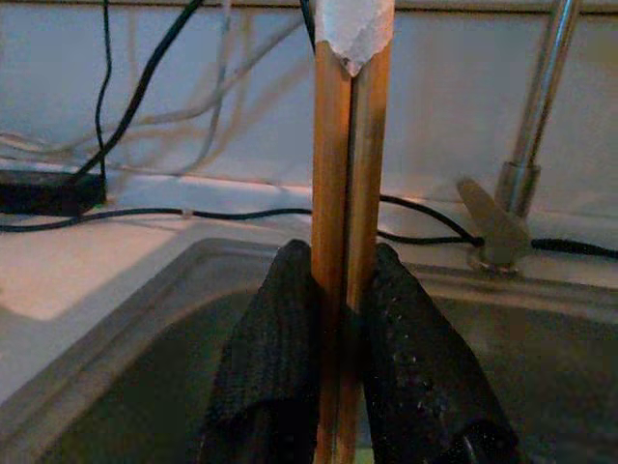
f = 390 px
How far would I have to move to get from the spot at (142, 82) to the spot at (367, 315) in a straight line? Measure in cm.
approx 28.0cm
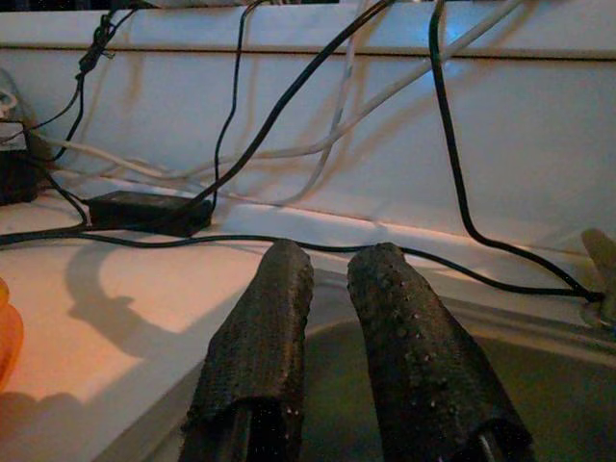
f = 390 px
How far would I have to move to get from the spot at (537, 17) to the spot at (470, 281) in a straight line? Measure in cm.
approx 21.4cm
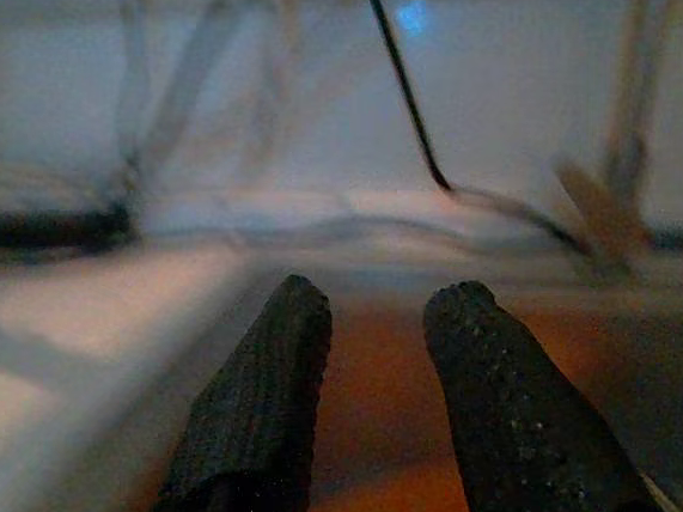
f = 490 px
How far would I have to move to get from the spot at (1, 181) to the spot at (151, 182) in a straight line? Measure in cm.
approx 15.4cm
